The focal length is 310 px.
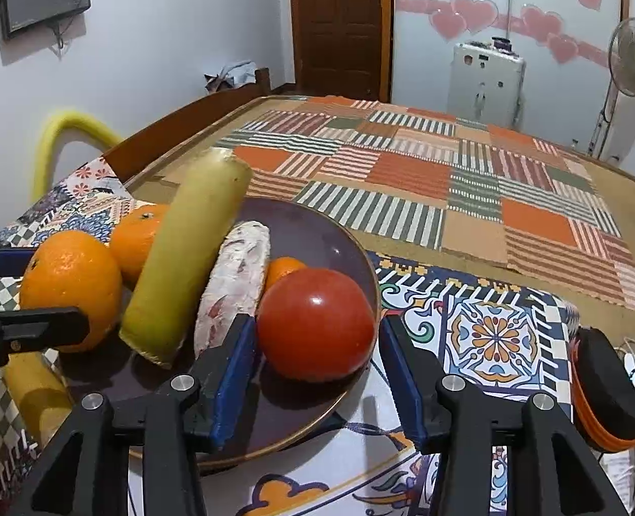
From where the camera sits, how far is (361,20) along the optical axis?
1.951 m

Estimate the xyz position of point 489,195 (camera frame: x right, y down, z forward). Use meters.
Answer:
(0.384, -0.136, 0.620)

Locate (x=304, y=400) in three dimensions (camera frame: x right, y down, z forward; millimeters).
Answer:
(-6, 62, 127)

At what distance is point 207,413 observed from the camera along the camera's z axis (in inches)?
2.73

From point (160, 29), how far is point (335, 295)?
5.888 ft

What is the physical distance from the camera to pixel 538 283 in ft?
1.416

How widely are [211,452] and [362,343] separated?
0.230 feet

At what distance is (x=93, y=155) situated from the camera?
110.6 centimetres

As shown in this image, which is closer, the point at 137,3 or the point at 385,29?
the point at 137,3

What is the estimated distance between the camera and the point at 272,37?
213.7cm

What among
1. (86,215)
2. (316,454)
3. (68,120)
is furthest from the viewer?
(68,120)

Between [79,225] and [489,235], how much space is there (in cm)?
63.7

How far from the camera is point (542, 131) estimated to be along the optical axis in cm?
148.4

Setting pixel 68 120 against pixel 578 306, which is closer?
pixel 578 306

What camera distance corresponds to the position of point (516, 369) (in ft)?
0.482

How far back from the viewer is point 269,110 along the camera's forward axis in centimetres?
107.6

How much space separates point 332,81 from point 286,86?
0.431m

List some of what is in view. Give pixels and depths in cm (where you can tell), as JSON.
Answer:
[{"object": "standing fan", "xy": [632, 62]}, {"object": "brown wooden door", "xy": [340, 1], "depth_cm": 189.8}]
